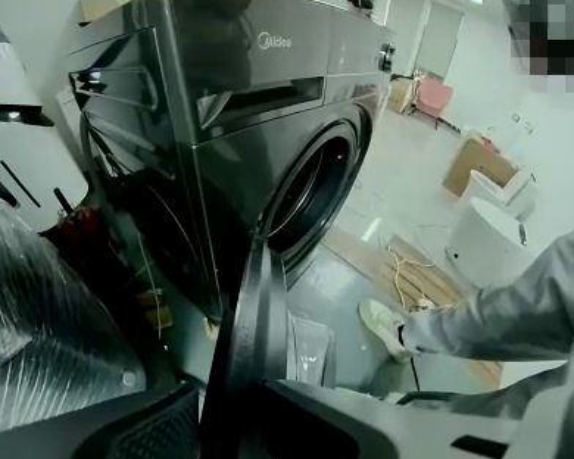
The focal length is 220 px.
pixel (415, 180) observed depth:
2433 millimeters
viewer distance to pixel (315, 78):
274 millimeters
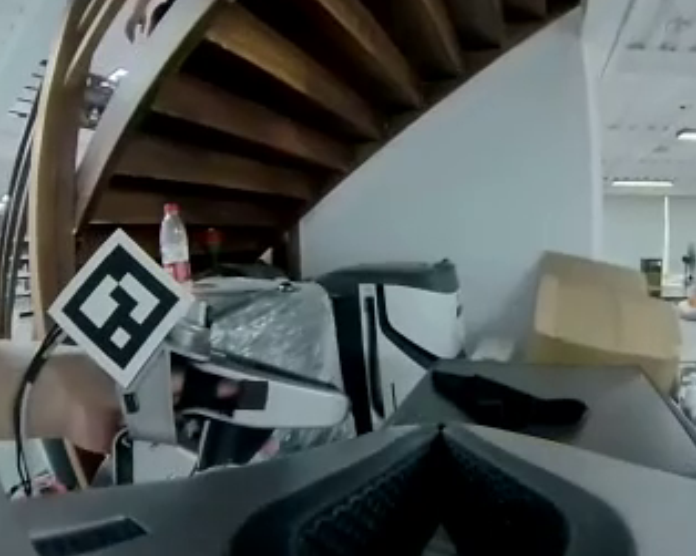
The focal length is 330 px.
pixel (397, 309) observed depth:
1349 millimeters
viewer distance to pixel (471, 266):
1689 millimeters
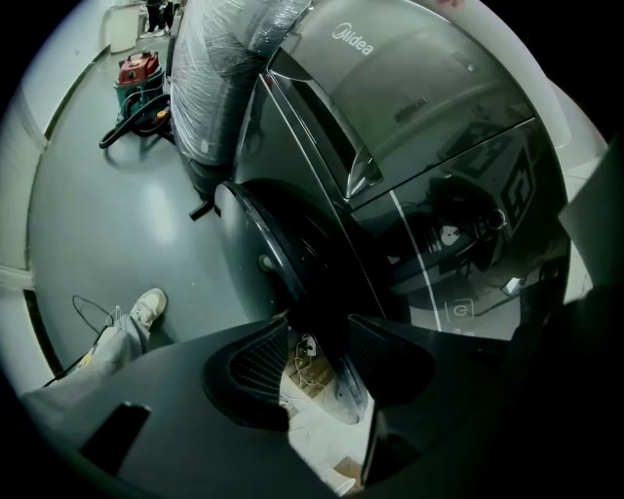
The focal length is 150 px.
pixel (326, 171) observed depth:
106 millimeters
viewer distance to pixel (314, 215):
121 millimeters
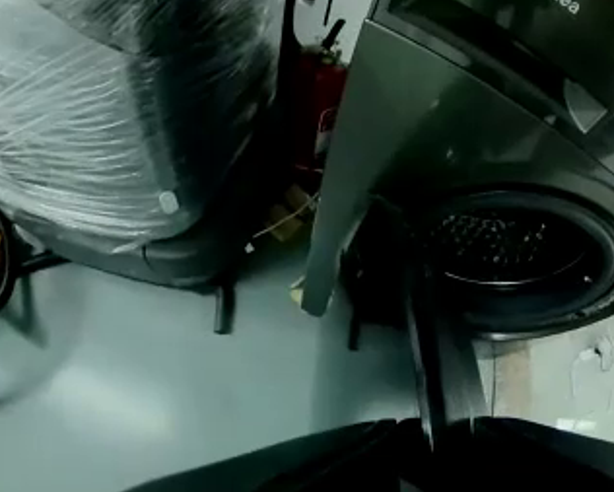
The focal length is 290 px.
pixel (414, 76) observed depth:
213 millimeters
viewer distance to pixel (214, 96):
505 millimeters
